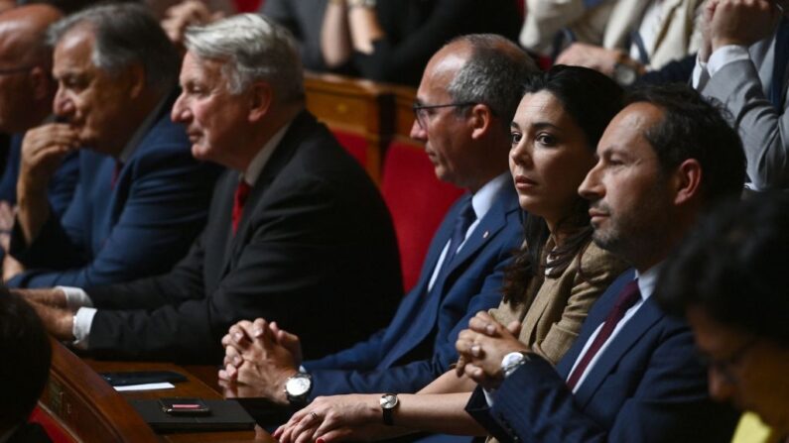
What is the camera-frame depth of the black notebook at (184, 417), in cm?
464.7
